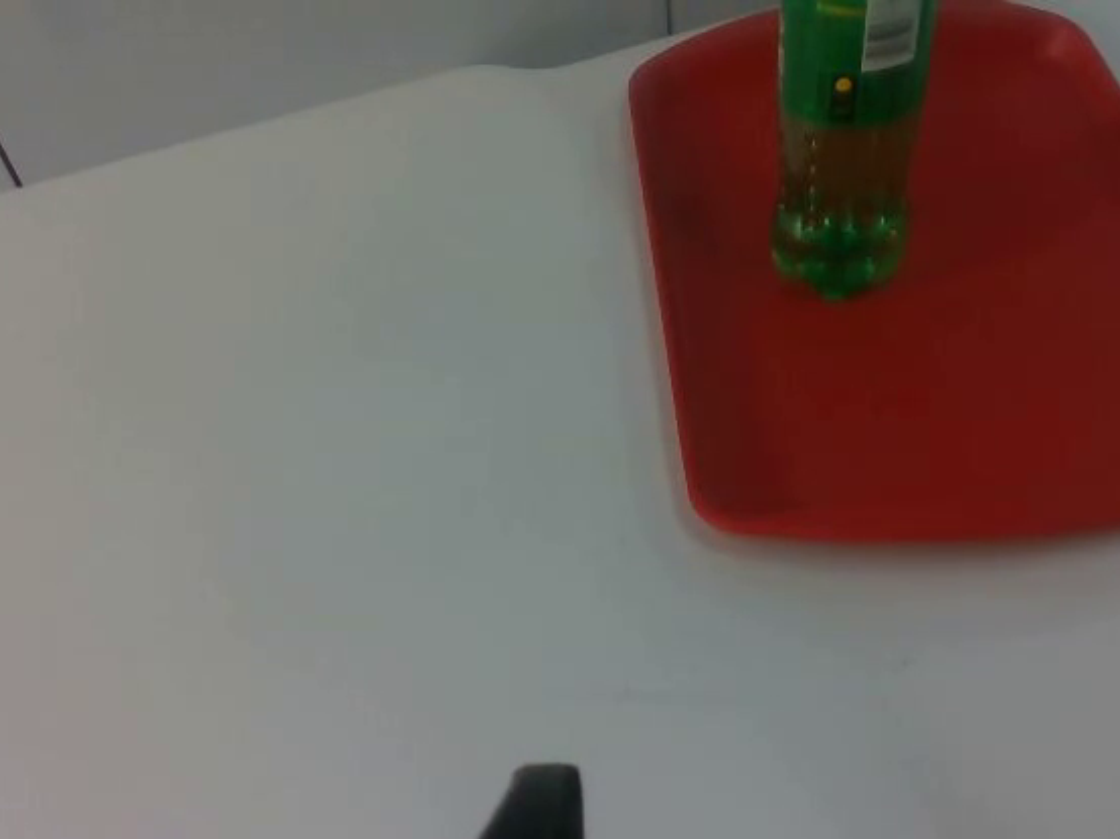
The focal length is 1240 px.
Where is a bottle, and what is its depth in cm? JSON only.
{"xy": [856, 55], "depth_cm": 48.4}
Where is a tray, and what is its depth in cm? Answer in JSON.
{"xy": [1048, 373], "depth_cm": 54.3}
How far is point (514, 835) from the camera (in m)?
0.099
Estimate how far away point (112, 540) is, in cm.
52.0
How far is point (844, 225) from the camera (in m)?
0.553
